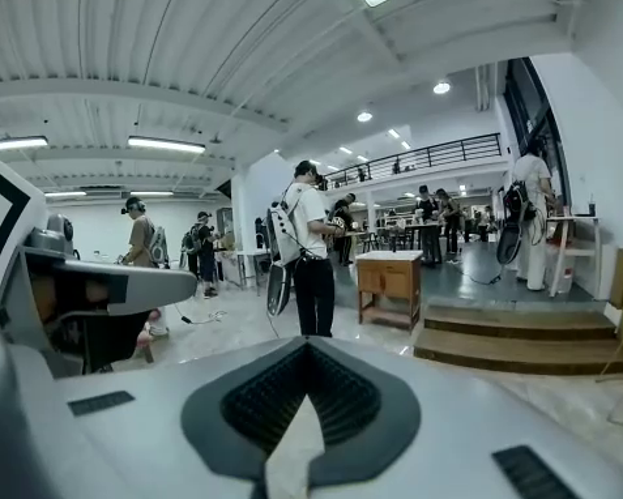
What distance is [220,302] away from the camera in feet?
9.969

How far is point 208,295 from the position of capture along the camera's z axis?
335.0cm

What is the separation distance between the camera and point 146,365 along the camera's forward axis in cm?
131.1

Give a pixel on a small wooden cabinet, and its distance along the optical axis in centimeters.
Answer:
[389,286], 179.4 centimeters

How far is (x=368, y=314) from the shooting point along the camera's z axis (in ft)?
6.685

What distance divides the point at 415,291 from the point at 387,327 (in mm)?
490

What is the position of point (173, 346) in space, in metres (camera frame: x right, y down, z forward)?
(-1.409, 1.019, 1.669)

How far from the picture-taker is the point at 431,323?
159.0 centimetres

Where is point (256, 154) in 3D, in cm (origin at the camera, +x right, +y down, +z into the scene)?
(-103.4, -178.4, 339.4)

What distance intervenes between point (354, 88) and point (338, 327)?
280.0cm

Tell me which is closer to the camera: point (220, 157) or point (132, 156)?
point (132, 156)

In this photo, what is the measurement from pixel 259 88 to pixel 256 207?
289.6 cm

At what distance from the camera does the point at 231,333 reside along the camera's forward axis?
6.641 ft

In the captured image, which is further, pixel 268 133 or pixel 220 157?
pixel 220 157

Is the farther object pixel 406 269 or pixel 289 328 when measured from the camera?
pixel 289 328

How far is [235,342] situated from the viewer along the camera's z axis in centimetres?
182.7

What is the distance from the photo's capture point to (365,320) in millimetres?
2134

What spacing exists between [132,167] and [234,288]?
353.4 cm
